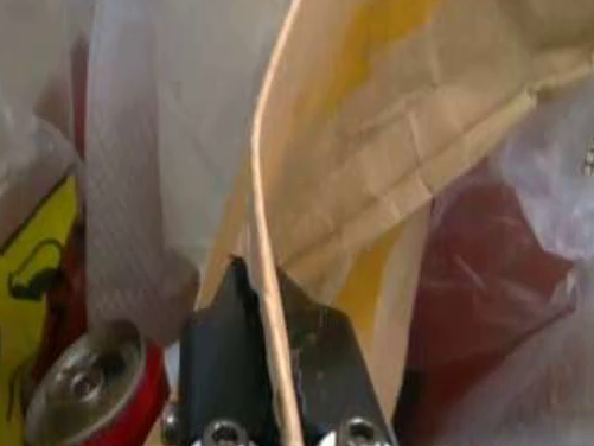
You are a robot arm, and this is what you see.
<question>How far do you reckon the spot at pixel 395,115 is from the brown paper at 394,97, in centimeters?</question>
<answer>That's roughly 0.4 cm.</answer>
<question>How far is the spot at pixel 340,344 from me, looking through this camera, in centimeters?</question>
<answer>I'd say 11.7 cm.</answer>
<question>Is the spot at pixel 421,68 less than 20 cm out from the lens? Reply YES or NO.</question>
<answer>YES.</answer>
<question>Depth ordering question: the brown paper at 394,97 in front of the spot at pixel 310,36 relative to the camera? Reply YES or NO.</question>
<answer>NO.</answer>
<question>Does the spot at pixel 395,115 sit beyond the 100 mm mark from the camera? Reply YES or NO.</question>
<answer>YES.</answer>
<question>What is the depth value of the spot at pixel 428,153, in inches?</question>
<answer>That's 6.7 in.</answer>
